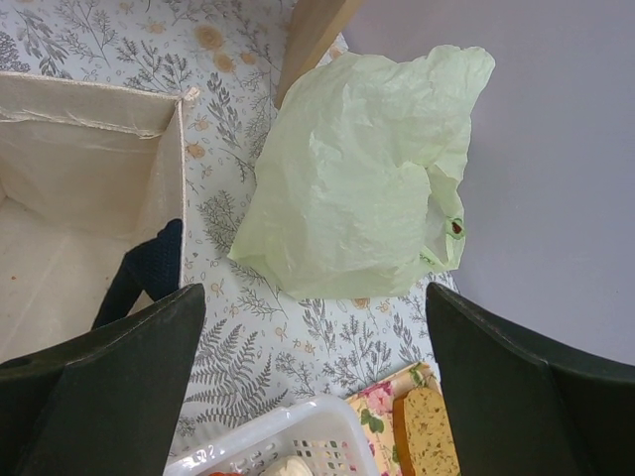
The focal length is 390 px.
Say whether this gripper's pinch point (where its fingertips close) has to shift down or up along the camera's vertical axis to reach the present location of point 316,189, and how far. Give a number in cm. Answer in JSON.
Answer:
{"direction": "up", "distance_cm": 5.9}

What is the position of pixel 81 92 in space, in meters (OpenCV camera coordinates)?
(-0.102, -0.065, 0.166)

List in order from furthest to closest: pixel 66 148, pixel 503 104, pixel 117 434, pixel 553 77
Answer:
pixel 503 104, pixel 553 77, pixel 66 148, pixel 117 434

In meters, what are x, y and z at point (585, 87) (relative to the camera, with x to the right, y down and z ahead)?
(0.297, -0.171, 0.427)

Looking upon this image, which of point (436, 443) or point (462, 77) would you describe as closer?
point (462, 77)

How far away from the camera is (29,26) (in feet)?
1.349

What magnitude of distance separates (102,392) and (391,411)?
18.09 inches

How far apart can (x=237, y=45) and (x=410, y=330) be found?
463 mm

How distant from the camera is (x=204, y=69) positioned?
50.0cm

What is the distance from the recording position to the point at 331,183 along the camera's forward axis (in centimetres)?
30.2

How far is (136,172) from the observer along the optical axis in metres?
0.235

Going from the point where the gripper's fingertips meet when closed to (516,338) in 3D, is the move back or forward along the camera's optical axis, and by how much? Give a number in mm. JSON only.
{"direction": "back", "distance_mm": 59}

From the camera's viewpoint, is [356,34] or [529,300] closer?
[529,300]

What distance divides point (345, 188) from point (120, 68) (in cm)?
32.6

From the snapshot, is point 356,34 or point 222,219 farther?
point 356,34

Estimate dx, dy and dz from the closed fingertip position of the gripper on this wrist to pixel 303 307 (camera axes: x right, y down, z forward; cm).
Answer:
(-1.6, 6.0, 32.2)

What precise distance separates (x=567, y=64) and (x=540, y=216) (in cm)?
18.2

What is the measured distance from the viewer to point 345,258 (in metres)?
0.330

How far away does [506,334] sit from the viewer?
0.093 metres

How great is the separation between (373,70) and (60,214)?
265 millimetres

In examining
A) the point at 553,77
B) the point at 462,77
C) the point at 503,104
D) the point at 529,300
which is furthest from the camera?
the point at 529,300

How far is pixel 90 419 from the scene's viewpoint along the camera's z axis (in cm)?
7.5

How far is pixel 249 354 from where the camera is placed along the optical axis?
1.388 feet

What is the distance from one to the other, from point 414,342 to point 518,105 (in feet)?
1.105

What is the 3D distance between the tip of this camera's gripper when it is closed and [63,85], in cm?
13.5

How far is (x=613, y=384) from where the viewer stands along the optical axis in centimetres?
5.4

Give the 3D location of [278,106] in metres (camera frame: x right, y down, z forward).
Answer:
(-0.054, -0.184, 0.529)
